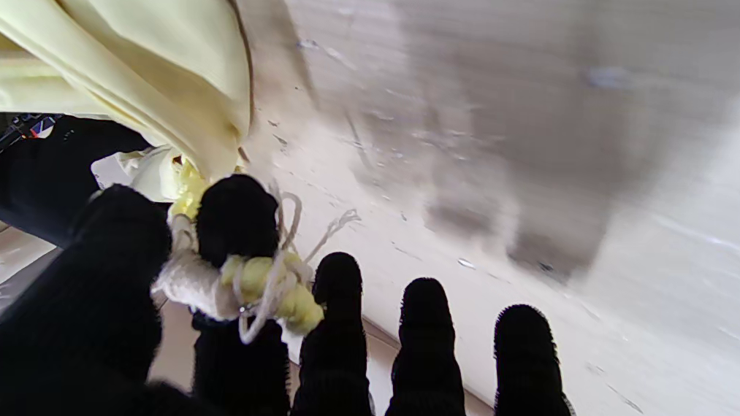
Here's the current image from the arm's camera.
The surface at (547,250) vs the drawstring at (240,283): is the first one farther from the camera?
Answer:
yes
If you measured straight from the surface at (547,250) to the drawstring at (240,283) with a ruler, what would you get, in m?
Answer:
0.104m
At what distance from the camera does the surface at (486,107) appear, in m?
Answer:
0.106m
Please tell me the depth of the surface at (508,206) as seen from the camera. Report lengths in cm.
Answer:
13.5cm
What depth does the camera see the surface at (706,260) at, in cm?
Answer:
10.1cm
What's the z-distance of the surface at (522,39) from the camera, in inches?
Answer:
3.3in
